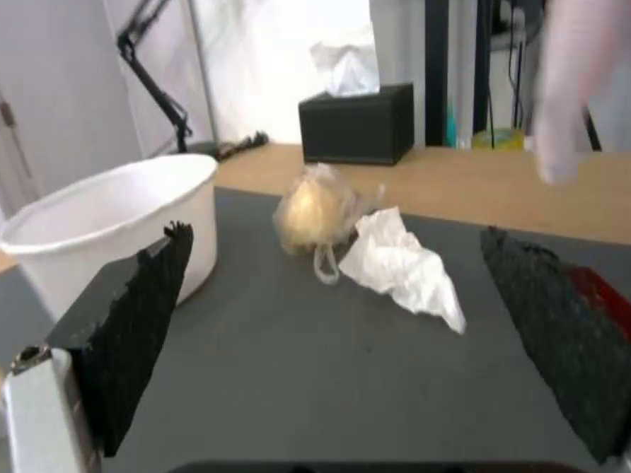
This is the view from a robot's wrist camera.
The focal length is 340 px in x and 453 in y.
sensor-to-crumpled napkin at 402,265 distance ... 13 inches
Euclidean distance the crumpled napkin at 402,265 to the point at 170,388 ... 9 inches
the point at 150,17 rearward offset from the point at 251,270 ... 16 inches
